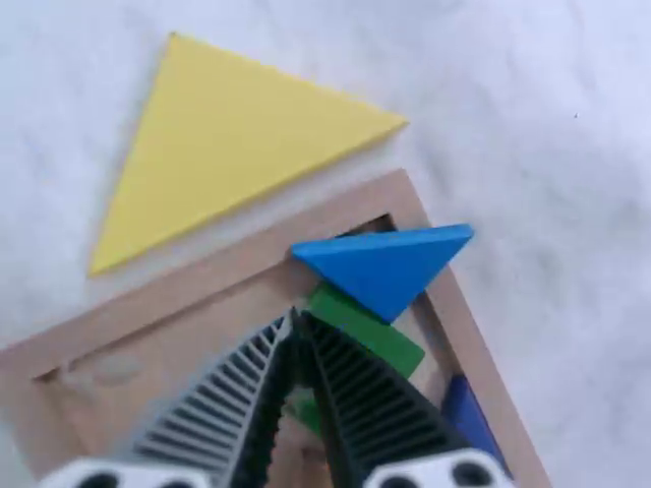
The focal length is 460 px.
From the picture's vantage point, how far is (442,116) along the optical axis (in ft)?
0.457

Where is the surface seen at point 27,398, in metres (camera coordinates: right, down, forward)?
(-0.077, 0.040, 0.118)

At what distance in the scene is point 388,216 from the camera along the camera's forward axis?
13.1 cm

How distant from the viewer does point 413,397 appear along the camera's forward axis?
0.290ft

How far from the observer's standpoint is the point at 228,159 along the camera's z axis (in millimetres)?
122

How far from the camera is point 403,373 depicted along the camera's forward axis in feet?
0.428

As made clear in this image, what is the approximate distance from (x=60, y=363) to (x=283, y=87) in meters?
0.092

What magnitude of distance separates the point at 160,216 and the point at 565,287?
12.2cm

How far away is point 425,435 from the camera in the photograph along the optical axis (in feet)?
0.264

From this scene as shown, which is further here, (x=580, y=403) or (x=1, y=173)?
(x=580, y=403)

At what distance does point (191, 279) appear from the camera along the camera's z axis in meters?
0.123

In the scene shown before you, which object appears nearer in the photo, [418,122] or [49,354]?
[49,354]

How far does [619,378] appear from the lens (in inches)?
5.74

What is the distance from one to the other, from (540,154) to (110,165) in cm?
12.7

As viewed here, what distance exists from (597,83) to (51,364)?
7.03 inches

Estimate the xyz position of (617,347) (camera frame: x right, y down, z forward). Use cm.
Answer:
(9.3, 3.3, 14.6)

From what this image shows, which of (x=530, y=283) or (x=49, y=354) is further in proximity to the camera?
(x=530, y=283)

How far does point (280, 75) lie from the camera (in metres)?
0.124

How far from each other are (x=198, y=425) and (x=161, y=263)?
5.5 cm

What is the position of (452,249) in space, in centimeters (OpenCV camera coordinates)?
(3.3, 0.1, 12.0)

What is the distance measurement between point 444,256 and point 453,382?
0.040 metres
